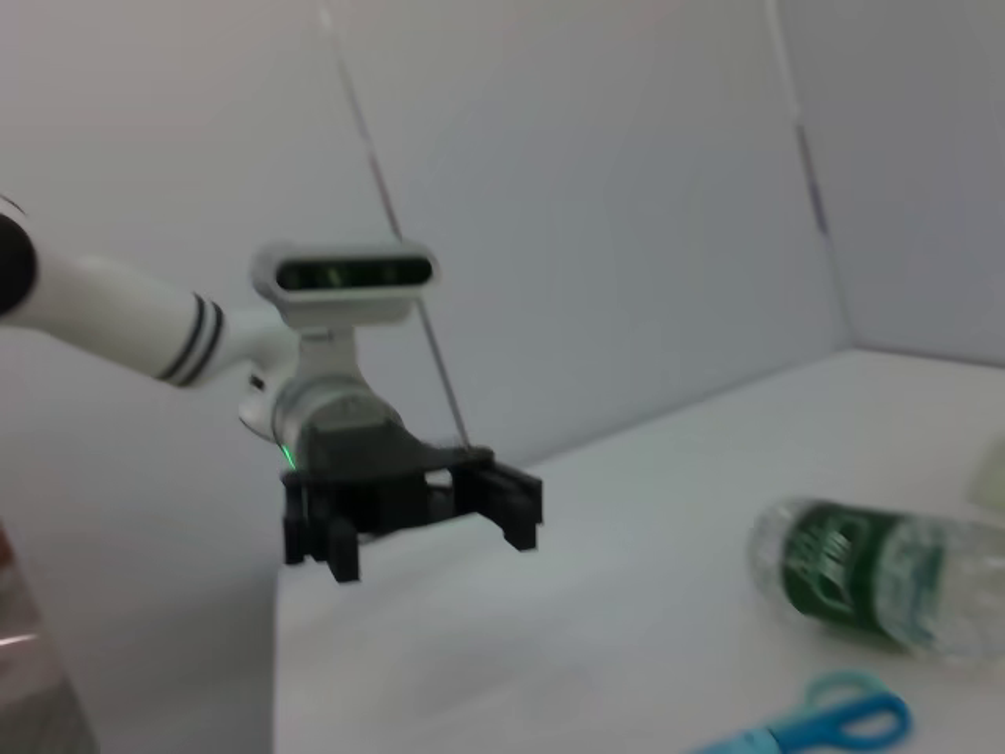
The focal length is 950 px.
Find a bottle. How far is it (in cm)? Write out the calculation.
Location: (880, 574)
Edge pixels: (871, 638), (890, 510)
Apparent size = sqrt((890 - 871)^2 + (638 - 510)^2) = 129 px
Actual size ≈ 6.5 cm
Depth = focal length * actual size / apparent size = 950 * 6.5 / 129 = 47.9 cm
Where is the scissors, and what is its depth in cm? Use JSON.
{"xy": [815, 721], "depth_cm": 43.1}
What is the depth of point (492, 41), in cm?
85.5
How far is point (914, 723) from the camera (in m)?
0.411
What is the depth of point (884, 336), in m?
0.964
